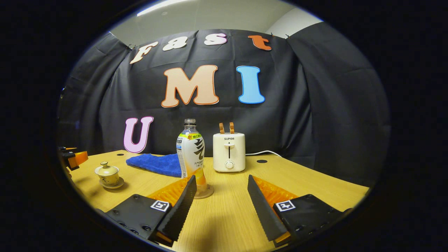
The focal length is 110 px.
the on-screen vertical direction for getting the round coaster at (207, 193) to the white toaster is up
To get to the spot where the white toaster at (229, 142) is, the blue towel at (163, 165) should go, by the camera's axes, 0.27 m to the right, 0.11 m up and 0.00 m forward.
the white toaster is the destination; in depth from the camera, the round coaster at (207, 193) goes farther
